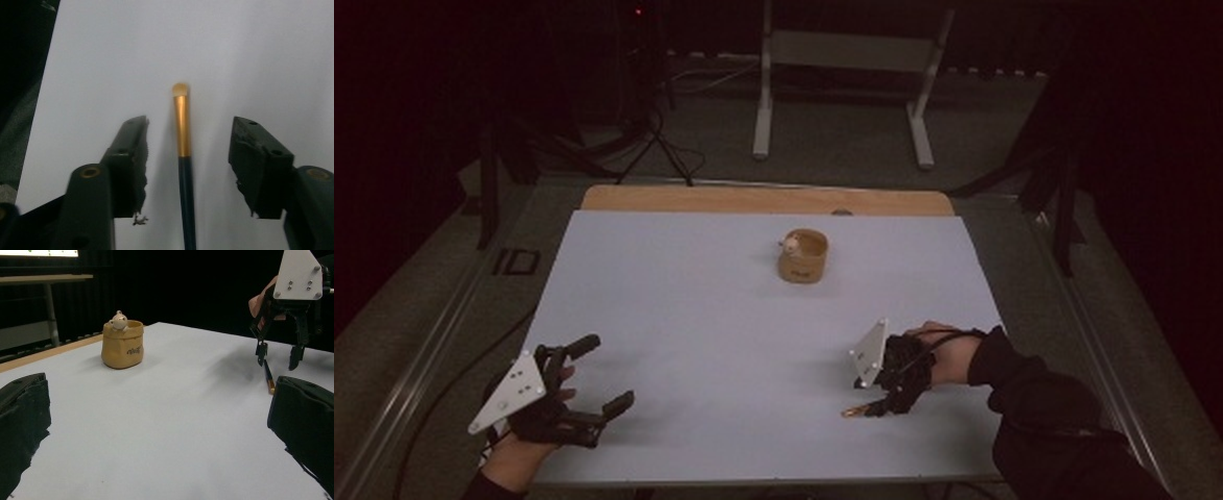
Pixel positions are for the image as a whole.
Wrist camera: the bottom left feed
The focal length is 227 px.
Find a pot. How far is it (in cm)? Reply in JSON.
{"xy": [123, 345], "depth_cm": 42.1}
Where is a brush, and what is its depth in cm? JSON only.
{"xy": [268, 377], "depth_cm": 40.2}
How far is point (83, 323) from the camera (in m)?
2.365
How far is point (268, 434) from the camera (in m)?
0.269
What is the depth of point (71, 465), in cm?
22.8
